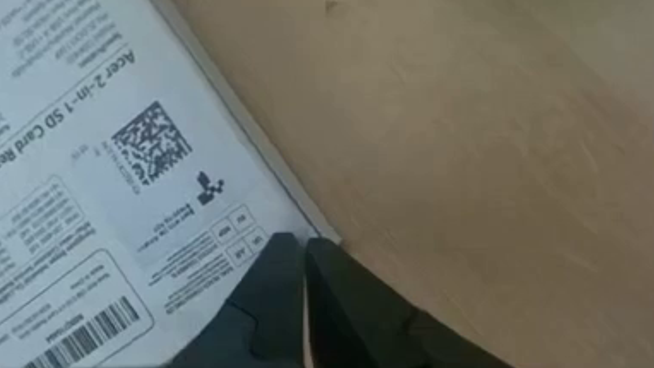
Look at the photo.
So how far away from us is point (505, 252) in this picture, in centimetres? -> 10.2 cm
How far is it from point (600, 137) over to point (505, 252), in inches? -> 1.0 in
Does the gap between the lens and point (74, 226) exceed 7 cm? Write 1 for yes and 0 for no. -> 1
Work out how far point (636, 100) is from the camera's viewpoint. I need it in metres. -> 0.095 m
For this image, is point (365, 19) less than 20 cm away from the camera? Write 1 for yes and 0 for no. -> 1
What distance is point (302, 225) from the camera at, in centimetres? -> 10.6 cm
